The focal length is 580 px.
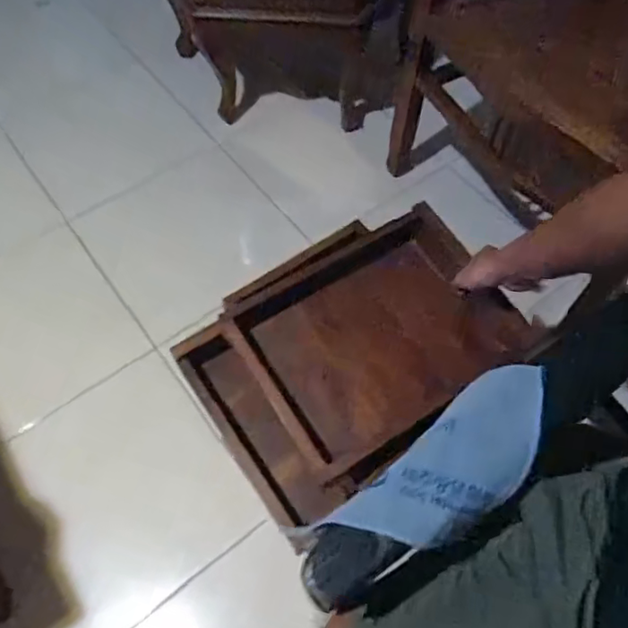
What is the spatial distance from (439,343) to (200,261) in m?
0.885

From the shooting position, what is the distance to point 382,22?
3.986 ft

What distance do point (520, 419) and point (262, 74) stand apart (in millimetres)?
1303

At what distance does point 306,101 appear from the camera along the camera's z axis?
156.0 centimetres

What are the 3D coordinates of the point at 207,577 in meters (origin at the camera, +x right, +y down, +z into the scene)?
(-0.189, 0.468, 1.061)

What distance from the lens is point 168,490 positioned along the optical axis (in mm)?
1141

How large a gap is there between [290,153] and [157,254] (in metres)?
0.435

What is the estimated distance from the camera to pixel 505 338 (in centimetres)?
84.6

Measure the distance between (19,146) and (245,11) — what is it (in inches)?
27.04

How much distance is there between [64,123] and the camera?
4.786 feet

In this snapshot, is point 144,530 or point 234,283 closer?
point 144,530

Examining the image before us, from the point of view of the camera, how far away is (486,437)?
17.49 inches

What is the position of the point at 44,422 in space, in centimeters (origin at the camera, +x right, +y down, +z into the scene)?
(-51.8, 20.8, 114.5)

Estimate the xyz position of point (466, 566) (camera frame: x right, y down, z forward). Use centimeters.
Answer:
(12.0, 19.8, 46.3)

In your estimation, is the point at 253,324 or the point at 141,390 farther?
the point at 141,390

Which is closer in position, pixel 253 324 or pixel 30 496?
pixel 253 324

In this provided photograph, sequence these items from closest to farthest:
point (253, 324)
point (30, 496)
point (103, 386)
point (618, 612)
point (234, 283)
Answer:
1. point (618, 612)
2. point (253, 324)
3. point (30, 496)
4. point (103, 386)
5. point (234, 283)

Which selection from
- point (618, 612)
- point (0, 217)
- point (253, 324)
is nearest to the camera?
point (618, 612)

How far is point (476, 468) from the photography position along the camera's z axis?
0.433 metres

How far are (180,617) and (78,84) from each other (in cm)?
125.1

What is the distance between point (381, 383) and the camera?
83.5cm

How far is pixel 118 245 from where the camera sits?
150.3 centimetres

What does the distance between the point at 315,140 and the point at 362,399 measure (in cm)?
88.8
